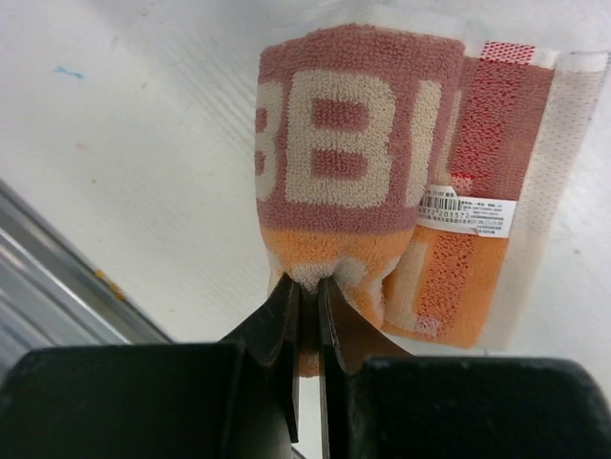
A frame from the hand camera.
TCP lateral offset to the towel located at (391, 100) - 1.0 inches right
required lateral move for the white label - right
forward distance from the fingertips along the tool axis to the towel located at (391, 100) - 0.8 inches
